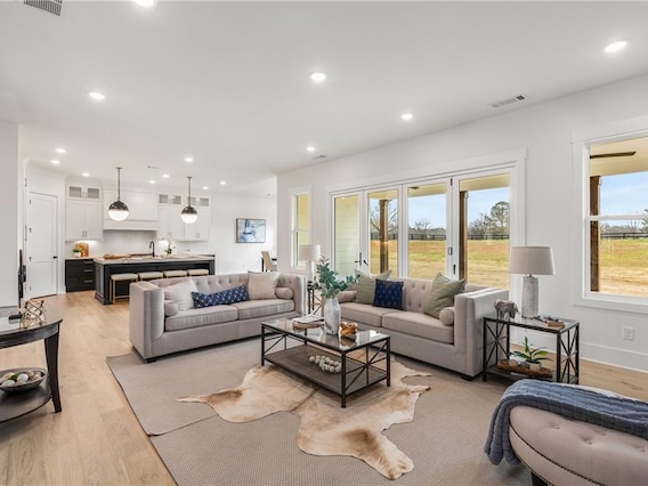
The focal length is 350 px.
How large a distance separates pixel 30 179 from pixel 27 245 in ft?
4.67

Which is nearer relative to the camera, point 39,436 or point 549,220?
point 39,436

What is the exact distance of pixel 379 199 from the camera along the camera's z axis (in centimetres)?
599

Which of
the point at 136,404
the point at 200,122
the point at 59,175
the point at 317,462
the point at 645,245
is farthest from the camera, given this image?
the point at 59,175

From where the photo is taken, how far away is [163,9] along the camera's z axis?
2.35m

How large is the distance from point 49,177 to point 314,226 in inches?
244

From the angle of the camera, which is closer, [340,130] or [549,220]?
[549,220]

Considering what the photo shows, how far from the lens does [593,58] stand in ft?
9.86

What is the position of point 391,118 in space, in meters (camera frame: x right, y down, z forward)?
(0.87, -1.60, 4.45)

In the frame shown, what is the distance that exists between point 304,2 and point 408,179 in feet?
11.5

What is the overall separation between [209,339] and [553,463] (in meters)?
3.41

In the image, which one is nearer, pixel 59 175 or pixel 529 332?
pixel 529 332

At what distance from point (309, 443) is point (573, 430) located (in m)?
1.43

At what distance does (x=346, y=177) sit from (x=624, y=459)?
18.1 feet

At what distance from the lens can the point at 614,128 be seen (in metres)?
3.50

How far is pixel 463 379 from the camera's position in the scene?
3222 millimetres

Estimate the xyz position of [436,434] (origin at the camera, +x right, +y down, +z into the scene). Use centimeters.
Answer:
(75, 127, 232)

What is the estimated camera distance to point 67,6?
7.61 ft

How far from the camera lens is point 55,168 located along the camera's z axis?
762cm

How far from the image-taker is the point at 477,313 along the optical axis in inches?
127

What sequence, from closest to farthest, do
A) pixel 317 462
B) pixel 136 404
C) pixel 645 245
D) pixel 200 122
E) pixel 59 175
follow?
pixel 317 462
pixel 136 404
pixel 645 245
pixel 200 122
pixel 59 175

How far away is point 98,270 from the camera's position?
7311 millimetres

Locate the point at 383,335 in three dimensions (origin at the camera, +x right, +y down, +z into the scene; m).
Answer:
(0.54, 0.83, 3.12)
